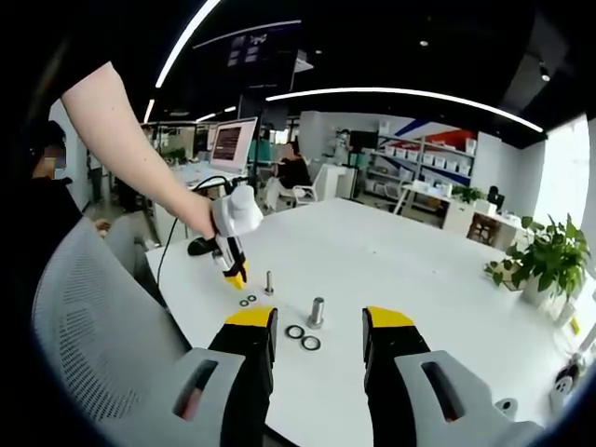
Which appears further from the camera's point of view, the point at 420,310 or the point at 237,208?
the point at 420,310

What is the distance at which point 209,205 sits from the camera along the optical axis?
297mm

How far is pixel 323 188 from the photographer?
11.828 ft

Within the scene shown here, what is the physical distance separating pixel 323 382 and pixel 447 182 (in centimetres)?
523.7

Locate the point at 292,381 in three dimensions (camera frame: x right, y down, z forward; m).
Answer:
(-0.026, 0.236, 0.220)

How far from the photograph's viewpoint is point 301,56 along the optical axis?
2.503 m

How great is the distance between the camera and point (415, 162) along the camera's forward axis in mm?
4484

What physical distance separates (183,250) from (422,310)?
68.0 cm

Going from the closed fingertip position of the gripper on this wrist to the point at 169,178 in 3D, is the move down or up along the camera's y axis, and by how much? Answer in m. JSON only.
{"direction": "up", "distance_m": 0.122}

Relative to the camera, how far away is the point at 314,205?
111.9cm

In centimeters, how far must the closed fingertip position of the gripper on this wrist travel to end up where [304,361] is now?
21.4

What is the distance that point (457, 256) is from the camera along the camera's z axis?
2.186 feet

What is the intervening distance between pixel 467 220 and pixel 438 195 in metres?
0.620

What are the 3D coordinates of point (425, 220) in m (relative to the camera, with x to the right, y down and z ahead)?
(2.416, -0.039, 3.658)

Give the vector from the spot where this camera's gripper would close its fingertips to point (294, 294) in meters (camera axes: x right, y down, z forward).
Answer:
(-0.046, 0.106, 0.287)

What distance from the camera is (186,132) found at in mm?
3977

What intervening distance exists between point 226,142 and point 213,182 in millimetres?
301

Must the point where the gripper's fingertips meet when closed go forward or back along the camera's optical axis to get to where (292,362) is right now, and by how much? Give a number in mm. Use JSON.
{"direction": "forward", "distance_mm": 125}

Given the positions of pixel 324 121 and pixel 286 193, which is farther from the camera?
pixel 324 121

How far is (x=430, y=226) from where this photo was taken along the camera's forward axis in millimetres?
1012

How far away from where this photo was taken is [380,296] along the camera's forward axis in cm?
43.0

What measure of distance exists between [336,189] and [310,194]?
5.118 ft

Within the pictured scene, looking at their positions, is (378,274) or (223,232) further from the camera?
(378,274)

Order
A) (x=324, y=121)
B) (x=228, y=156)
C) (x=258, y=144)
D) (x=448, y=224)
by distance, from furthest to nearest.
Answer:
(x=324, y=121)
(x=448, y=224)
(x=258, y=144)
(x=228, y=156)

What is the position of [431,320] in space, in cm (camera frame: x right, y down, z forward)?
(27.6, 22.6, 34.5)

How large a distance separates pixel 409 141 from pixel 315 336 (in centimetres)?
549.9

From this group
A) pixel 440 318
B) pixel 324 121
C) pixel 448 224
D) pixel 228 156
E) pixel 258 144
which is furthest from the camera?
pixel 324 121
